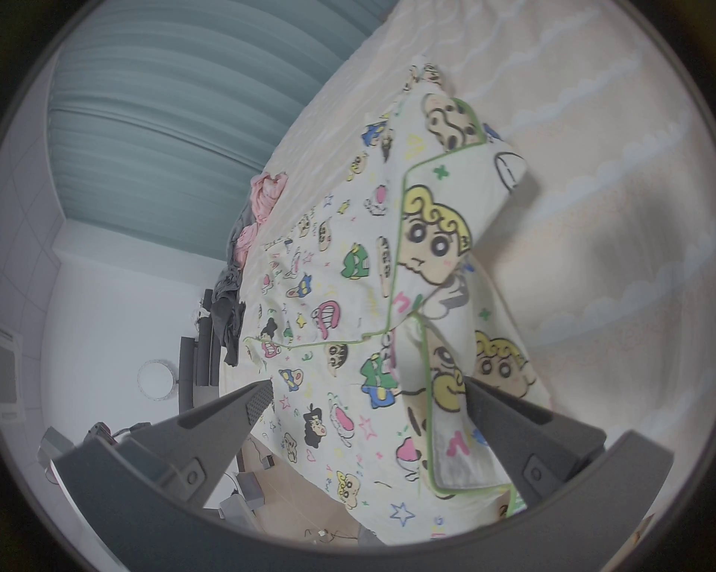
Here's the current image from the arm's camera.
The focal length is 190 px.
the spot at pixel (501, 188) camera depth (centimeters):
7.3
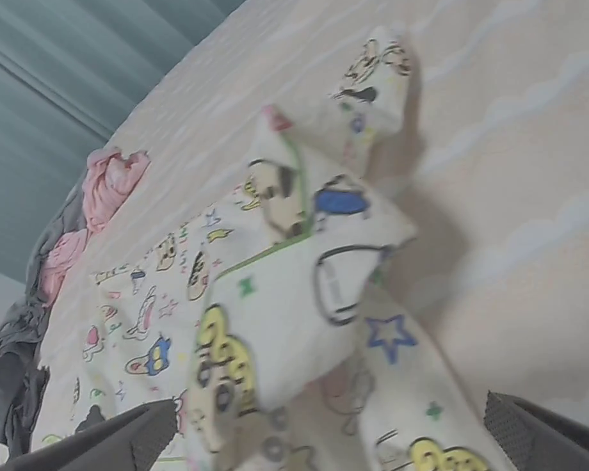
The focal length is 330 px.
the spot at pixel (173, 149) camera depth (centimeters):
56.1
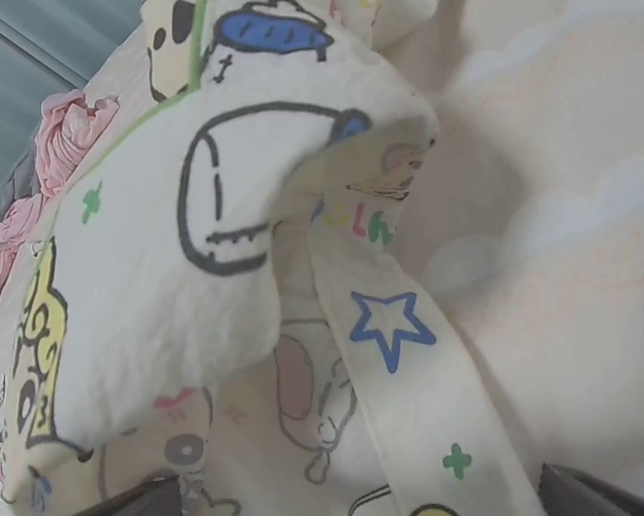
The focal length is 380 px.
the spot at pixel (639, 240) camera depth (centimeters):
8.2
